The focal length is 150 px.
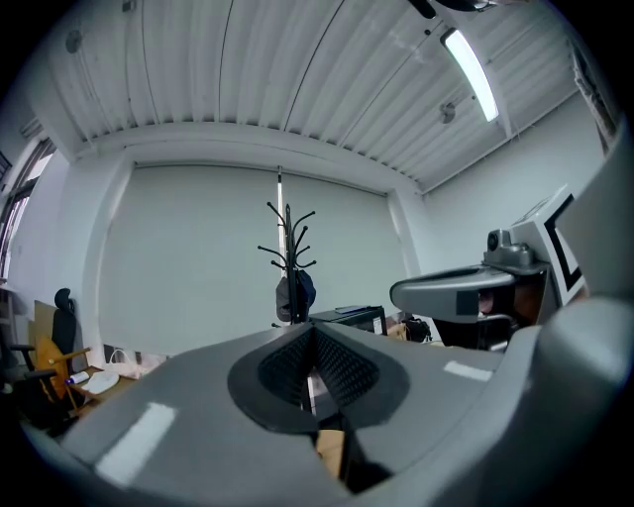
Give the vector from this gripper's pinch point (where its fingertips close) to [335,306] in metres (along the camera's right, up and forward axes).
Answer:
(0.188, -0.482, 1.286)

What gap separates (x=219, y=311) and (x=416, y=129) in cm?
294.5

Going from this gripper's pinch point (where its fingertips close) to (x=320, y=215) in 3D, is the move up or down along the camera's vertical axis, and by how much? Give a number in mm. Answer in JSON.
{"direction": "up", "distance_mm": 460}

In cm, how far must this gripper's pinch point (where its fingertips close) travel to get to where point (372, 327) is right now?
85.2

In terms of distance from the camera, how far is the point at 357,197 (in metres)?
2.00

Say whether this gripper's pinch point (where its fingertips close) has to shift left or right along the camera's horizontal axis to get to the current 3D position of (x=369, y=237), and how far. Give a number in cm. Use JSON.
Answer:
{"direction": "right", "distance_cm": 70.1}

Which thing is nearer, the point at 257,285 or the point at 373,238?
the point at 257,285

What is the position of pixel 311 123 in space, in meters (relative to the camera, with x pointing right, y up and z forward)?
(-0.040, 1.456, 1.388)

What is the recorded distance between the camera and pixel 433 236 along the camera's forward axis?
2.30 m

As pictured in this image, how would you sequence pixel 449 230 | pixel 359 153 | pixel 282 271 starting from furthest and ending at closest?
pixel 449 230, pixel 359 153, pixel 282 271

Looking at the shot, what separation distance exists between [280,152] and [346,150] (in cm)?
91.7

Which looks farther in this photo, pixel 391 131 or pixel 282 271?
pixel 391 131

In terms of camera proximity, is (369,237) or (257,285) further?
(369,237)

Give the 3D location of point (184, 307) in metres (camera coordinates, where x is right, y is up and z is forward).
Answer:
(-1.004, -0.432, 0.898)

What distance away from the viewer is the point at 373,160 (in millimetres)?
1998

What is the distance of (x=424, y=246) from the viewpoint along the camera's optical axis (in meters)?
2.04

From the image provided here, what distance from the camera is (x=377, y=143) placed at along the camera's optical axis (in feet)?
5.50

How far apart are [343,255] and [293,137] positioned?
4.872ft

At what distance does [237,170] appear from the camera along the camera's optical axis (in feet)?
4.59

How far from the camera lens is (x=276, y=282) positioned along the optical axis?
126.5cm

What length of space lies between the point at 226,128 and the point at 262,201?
0.91m

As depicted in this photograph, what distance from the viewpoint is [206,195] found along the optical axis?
3.937 feet

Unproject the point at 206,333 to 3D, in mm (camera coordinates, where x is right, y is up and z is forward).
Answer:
(-830, -627, 914)

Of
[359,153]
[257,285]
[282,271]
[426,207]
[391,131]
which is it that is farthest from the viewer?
[426,207]

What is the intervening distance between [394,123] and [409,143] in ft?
1.48

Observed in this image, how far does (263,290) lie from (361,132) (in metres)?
2.10

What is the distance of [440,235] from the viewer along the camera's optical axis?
2349 mm
